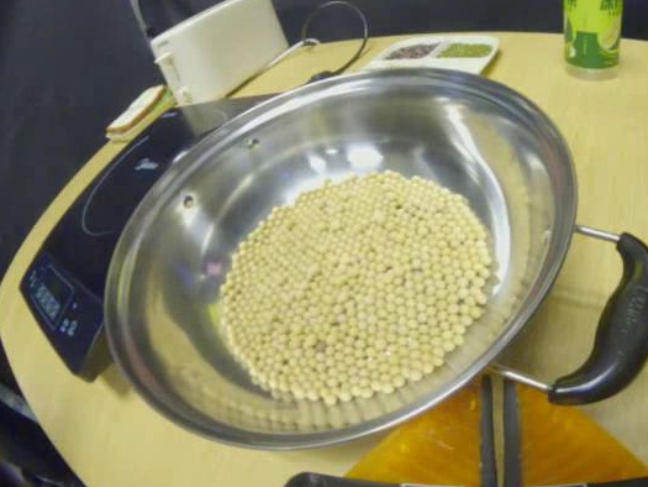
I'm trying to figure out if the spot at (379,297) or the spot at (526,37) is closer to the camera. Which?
the spot at (379,297)

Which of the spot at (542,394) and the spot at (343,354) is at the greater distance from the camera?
the spot at (343,354)

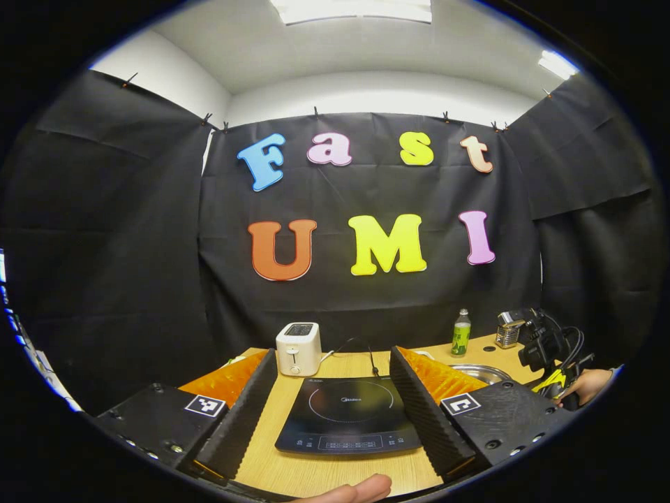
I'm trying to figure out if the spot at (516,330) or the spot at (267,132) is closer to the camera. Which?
the spot at (516,330)

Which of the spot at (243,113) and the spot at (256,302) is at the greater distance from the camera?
the spot at (243,113)

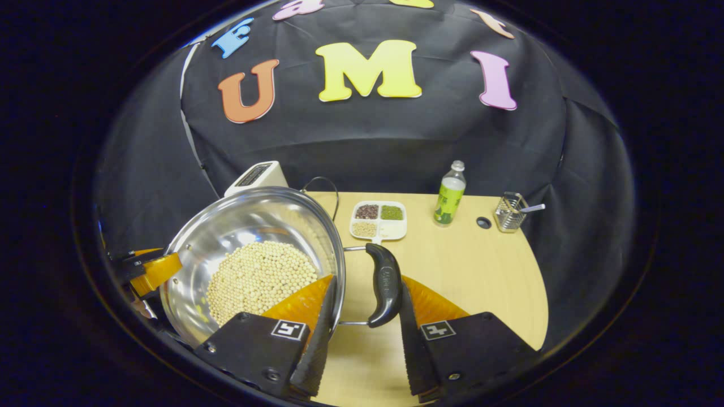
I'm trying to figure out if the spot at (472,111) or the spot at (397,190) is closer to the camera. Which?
the spot at (472,111)

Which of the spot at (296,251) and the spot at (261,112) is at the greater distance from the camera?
the spot at (261,112)

